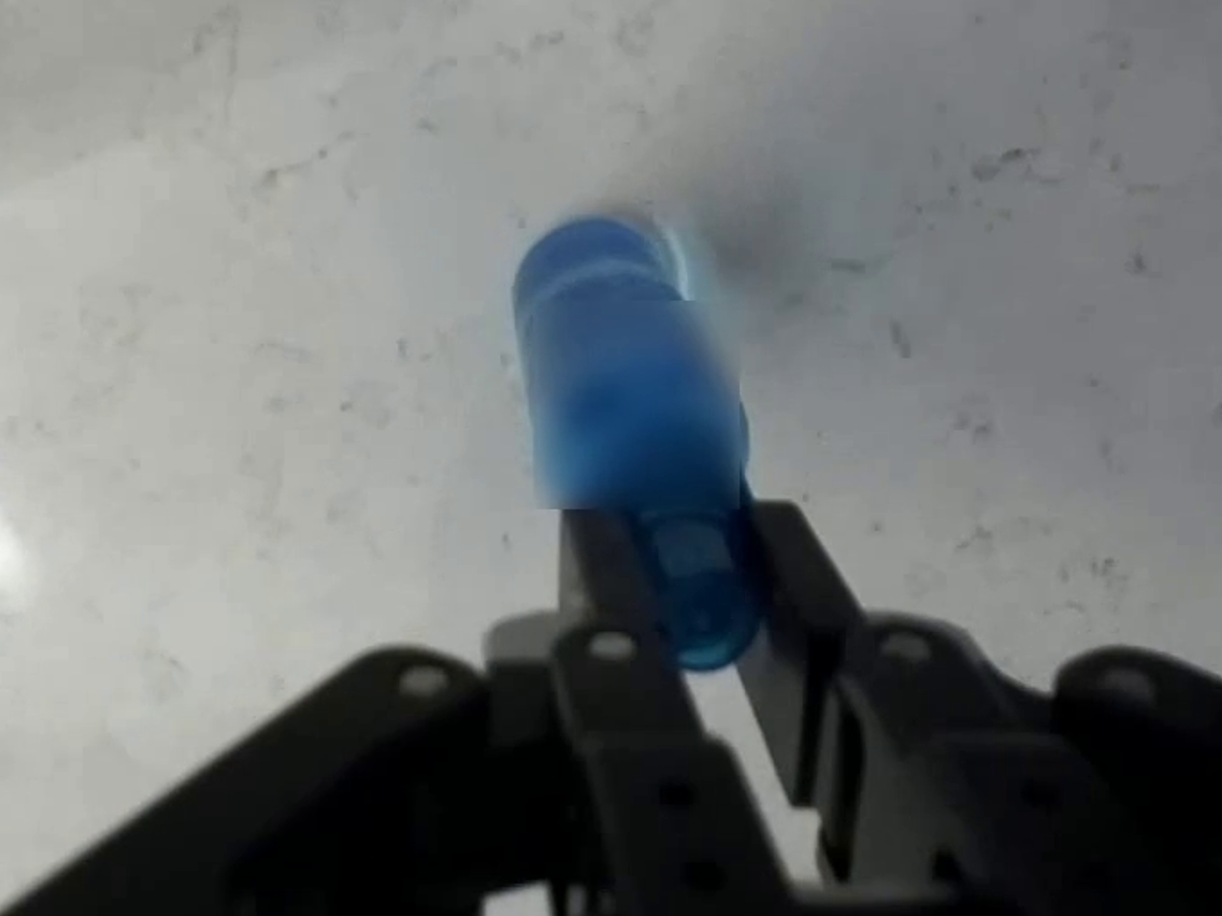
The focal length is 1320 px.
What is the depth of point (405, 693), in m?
0.117
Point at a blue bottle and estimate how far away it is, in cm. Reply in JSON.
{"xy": [632, 393], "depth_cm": 18.0}
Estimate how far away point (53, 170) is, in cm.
25.5
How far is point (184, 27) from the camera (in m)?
0.247
